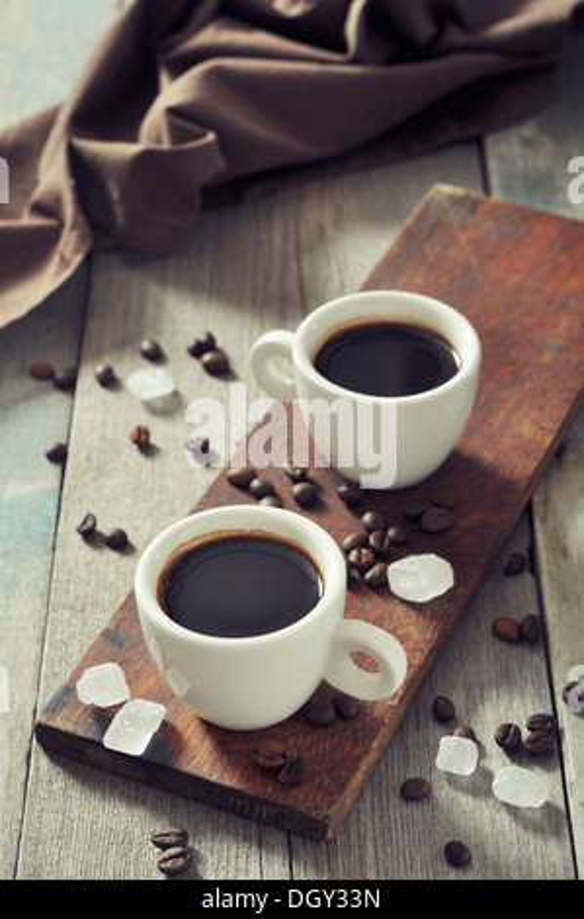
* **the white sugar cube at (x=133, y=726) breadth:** 13 mm
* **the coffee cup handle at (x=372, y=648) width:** 22 mm
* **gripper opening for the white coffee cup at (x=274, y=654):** 67 mm
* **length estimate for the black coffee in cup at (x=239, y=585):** 50 mm
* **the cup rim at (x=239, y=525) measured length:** 64 mm
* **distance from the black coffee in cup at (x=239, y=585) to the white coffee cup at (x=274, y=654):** 35 mm
